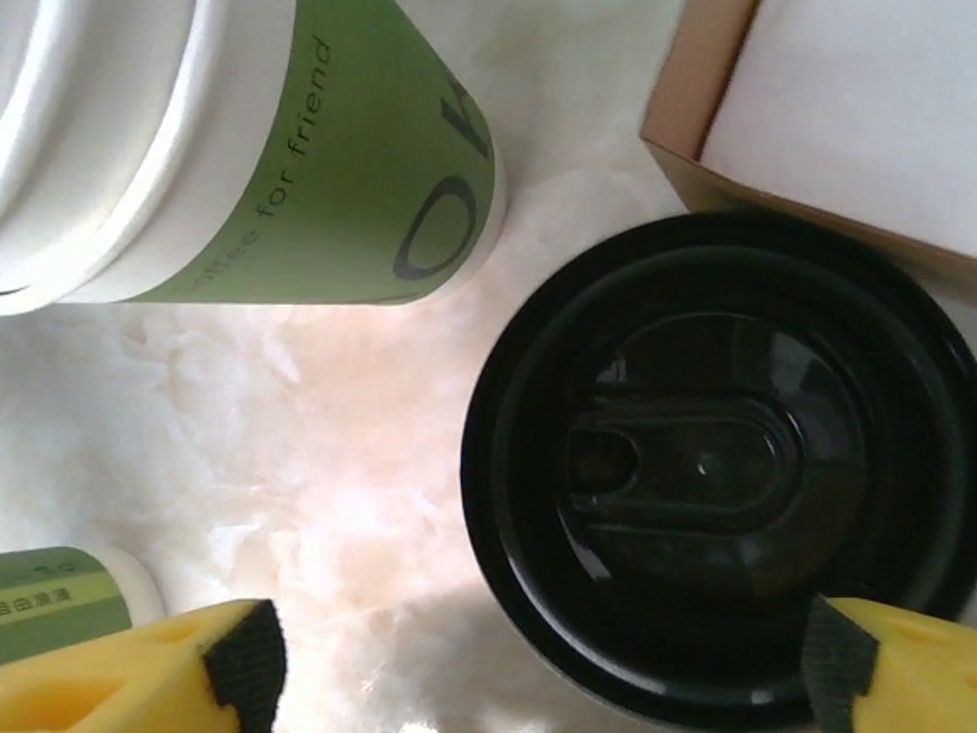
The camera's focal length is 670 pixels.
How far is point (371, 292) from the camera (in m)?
0.152
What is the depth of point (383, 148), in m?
0.118
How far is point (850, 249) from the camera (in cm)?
10.8
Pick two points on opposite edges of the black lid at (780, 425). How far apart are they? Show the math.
Real span ≈ 9.0 cm
Opposite edges: (512, 617), (941, 311)
Apparent span = sqrt((941 - 512)^2 + (617 - 311)^2) = 527 px
